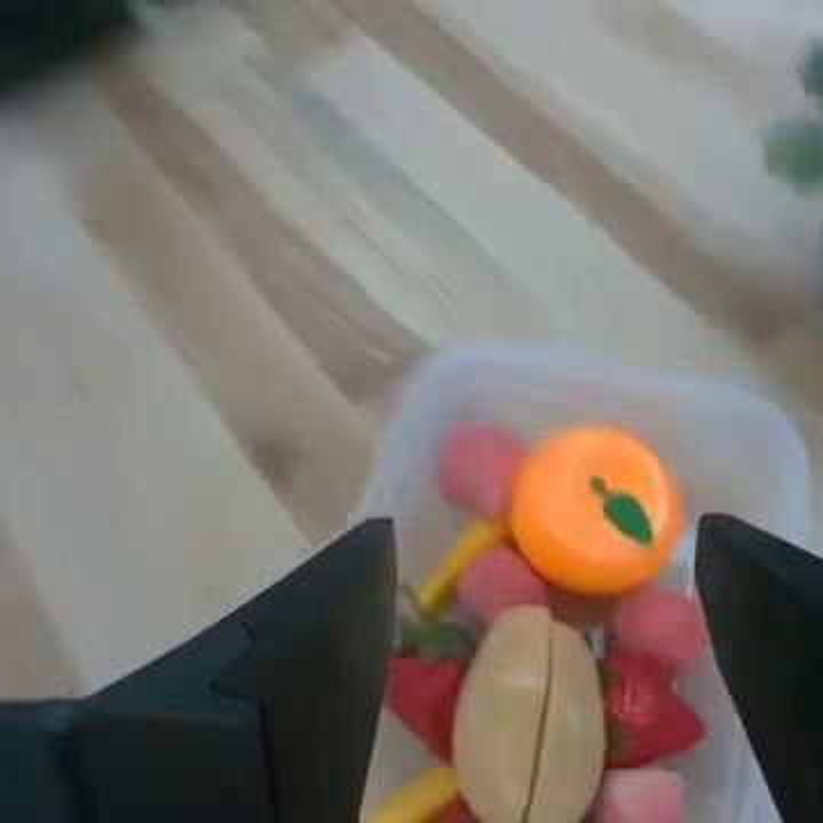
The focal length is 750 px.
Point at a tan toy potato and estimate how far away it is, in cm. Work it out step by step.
Pixel: (529, 709)
Edge pixels: (456, 714), (602, 714)
Apparent span = 602 - 456 = 146 px
Actual span ≈ 3.8 cm
Distance = focal length × actual span / apparent span = 750 × 3.8 / 146 = 19.5 cm
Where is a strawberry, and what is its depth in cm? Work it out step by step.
Pixel: (654, 728)
Edge pixels: (649, 659), (656, 759)
Apparent span = √((656 - 649)² + (759 - 659)²) = 100 px
Actual span ≈ 2.7 cm
Distance = focal length × actual span / apparent span = 750 × 2.7 / 100 = 20.3 cm
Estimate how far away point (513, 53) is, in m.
0.381
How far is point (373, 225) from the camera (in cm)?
33.5
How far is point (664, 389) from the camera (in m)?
0.228
